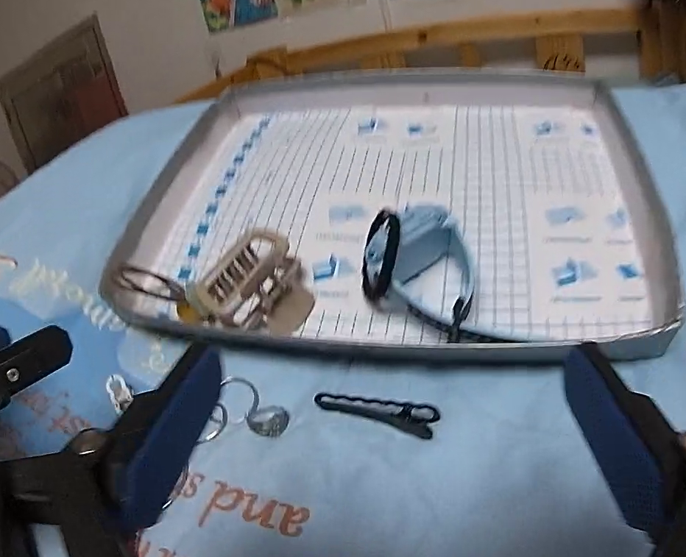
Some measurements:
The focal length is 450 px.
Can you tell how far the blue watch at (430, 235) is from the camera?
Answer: 24.5 cm
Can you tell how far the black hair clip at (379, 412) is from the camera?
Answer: 20.2 cm
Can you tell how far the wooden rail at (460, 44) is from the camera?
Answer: 97.1 cm
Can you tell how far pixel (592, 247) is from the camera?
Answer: 24.9 cm
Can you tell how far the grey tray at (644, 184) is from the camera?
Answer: 23.8 cm
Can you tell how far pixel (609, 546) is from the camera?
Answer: 12.3 cm
